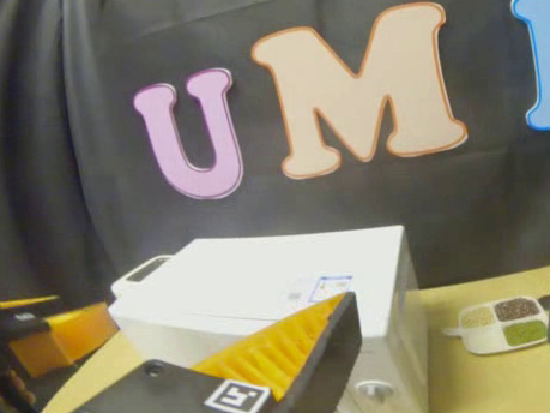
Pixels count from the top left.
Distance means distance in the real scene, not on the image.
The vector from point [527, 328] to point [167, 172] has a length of 84 centimetres.
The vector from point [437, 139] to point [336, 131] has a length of 19 centimetres.
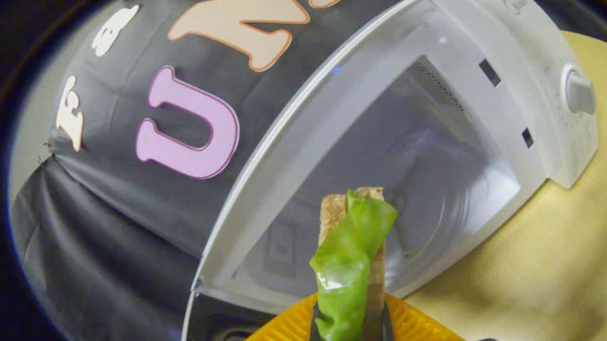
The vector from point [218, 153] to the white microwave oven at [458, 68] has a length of 53 centimetres.
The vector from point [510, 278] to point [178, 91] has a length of 70 centimetres.
